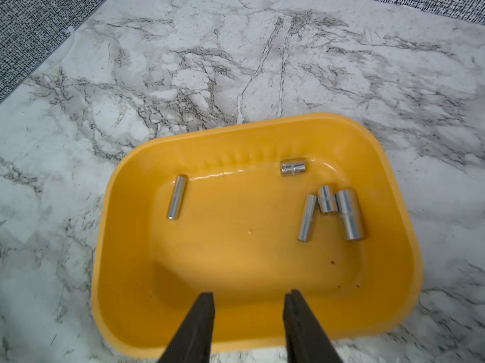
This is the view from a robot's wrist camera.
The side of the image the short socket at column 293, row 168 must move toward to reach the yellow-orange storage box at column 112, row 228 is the left.
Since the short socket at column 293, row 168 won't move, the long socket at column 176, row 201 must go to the right in the image to meet it.
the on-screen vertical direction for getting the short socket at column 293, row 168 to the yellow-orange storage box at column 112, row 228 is down
